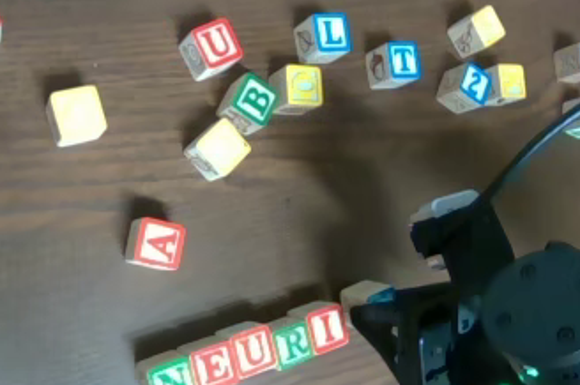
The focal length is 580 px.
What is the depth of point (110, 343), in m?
0.390
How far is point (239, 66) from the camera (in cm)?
44.3
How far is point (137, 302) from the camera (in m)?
0.399
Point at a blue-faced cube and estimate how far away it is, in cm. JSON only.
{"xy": [393, 64], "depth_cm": 46.1}
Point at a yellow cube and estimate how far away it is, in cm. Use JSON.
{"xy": [75, 113], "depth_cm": 36.4}
